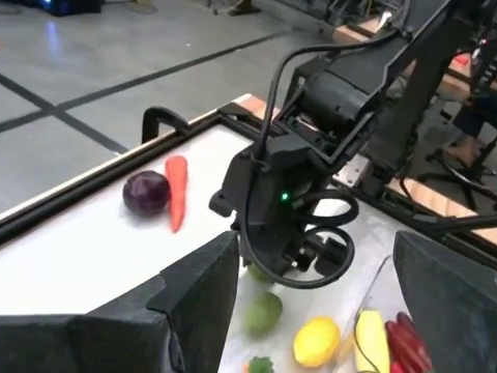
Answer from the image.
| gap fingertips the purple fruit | 42.6cm |
